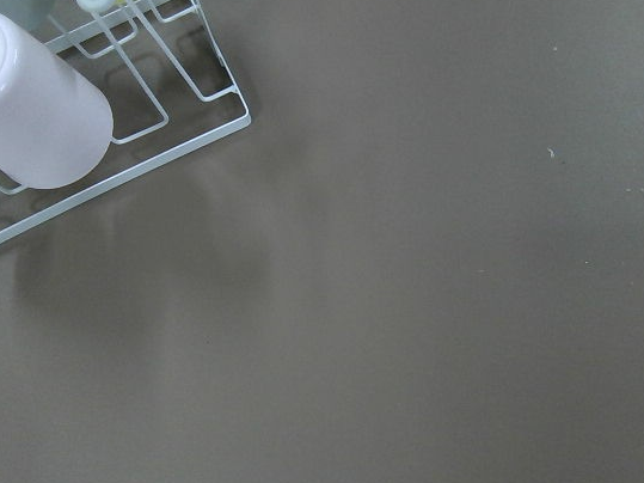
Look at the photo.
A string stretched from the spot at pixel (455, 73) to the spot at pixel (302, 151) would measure 13.4 cm.
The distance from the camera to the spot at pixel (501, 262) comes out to 39.9 cm.
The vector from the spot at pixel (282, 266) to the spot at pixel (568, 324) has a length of 20.5 cm.
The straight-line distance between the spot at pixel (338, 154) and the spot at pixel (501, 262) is 14.3 cm.
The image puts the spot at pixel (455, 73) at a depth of 43.7 cm.
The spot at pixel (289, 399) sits 38.1 cm from the camera.
